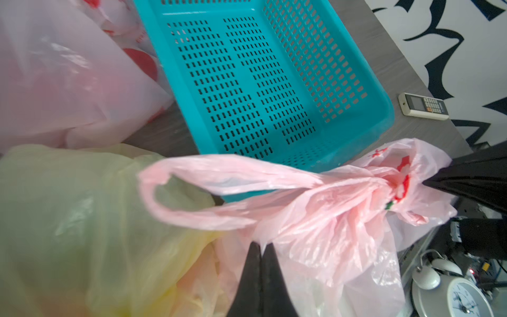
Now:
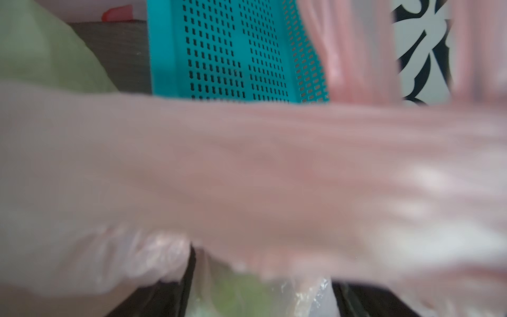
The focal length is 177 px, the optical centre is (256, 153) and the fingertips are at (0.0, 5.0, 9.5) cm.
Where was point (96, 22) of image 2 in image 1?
[142, 127]
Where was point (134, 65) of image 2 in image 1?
[178, 142]
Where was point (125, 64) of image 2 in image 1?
[171, 146]
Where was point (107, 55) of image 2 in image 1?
[158, 146]
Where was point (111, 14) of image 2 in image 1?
[151, 118]
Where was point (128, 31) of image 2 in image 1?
[162, 119]
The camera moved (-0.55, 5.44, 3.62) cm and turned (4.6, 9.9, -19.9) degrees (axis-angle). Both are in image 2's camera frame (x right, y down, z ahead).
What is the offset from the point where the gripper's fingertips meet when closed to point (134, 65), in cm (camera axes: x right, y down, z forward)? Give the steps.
In image 1: (178, 142)
Lens distortion: small, but non-square pixels can throw off triangulation
Estimated depth ≈ 19.5 cm
Right of the camera ≈ -13.5 cm
Down from the camera ≈ -9.1 cm
From the fingertips = (right, down, depth) - fingertips = (-13.5, -9.1, 19.5) - (0.0, 5.0, 9.5) = (-13.5, -14.1, 10.0) cm
If I closed now, would that point be between the fingertips? no
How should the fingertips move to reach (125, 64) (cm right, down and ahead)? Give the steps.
In image 1: (171, 146)
Lens distortion: small, but non-square pixels can throw off triangulation
Estimated depth ≈ 19.0 cm
Right of the camera ≈ -14.1 cm
Down from the camera ≈ -9.0 cm
From the fingertips = (right, down, depth) - fingertips = (-14.1, -9.0, 19.0) - (0.0, 5.0, 9.5) = (-14.1, -14.0, 9.5) cm
If I closed now, would that point be between the fingertips? no
